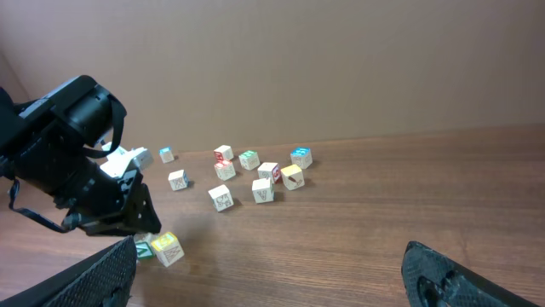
If you're looking at the baseball cube located at (165,244) in the image and want to look at the airplane cube located at (269,169) next, which way do you shift your gaze, right or left?
=> Right.
Viewed from the camera, which direction does the baseball cube located at (165,244) move if it trades places with the airplane cube located at (269,169): right or left?
=> Right.
After rotating the image 180 degrees, would the white cube located at (220,194) be shown higher than the baseball cube located at (165,244)?
=> No.
